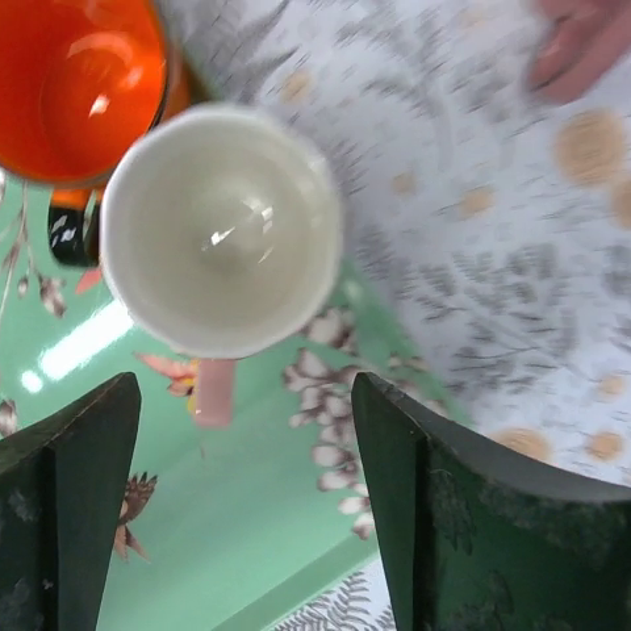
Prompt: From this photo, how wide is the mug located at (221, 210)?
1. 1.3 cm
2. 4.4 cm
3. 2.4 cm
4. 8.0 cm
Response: 4

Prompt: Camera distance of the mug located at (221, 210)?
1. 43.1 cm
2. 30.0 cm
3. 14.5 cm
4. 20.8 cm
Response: 4

